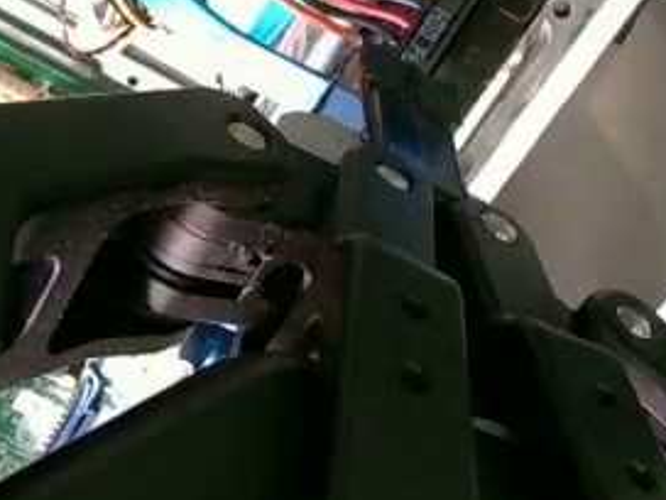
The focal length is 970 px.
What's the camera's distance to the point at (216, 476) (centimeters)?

7.6 centimeters.

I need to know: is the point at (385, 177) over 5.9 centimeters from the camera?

Yes.

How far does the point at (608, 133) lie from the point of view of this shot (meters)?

0.289 meters.

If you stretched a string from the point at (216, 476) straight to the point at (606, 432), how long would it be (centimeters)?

3.7 centimeters.

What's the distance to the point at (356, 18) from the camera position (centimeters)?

16.7 centimeters.

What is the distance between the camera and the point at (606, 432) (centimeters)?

9.0 centimeters.

